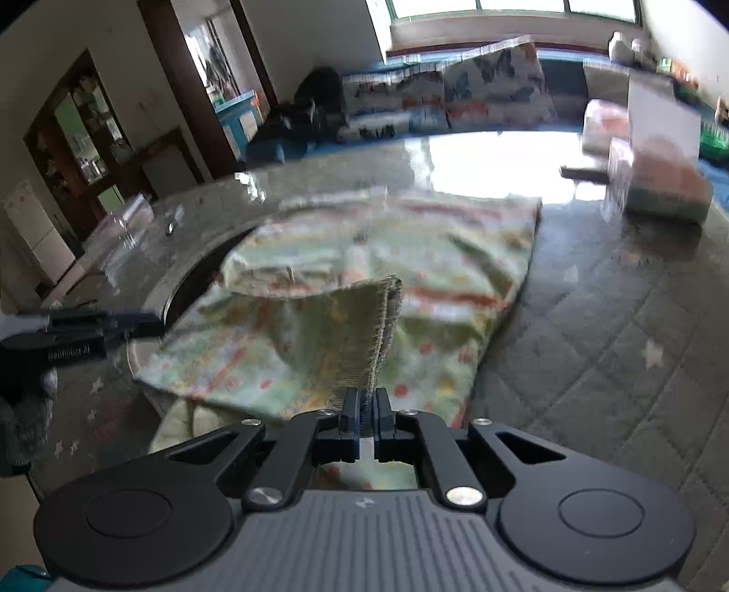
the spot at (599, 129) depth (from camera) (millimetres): 350
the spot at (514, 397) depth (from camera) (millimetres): 184
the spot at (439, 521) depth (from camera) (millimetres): 51
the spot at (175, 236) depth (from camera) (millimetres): 519
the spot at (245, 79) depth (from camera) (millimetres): 3199
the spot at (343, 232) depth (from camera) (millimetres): 361
